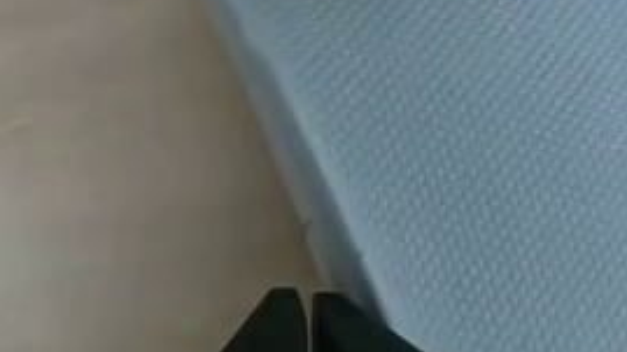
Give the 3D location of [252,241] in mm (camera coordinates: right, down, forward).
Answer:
(-11, 11, 129)

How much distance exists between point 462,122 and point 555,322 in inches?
1.46

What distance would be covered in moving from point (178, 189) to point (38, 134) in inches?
0.99

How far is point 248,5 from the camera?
12.3cm

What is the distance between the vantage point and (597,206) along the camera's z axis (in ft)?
0.443

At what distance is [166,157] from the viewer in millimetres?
128

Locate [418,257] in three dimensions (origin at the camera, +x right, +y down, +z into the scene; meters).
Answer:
(0.017, 0.013, 0.126)

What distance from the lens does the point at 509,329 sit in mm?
129

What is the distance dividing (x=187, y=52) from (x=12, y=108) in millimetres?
31

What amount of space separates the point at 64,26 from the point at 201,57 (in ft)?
0.080

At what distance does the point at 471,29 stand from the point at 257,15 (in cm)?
3.7

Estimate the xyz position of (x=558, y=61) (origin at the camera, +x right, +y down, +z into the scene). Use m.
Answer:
(0.042, -0.020, 0.137)

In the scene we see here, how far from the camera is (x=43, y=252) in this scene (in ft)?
0.396

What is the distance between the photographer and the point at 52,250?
0.121 m

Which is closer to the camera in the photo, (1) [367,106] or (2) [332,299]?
(2) [332,299]

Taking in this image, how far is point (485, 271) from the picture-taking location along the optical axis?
0.423 ft

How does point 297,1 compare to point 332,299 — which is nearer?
point 332,299

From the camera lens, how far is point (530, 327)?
12.9cm

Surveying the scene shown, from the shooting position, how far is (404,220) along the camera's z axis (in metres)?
0.127
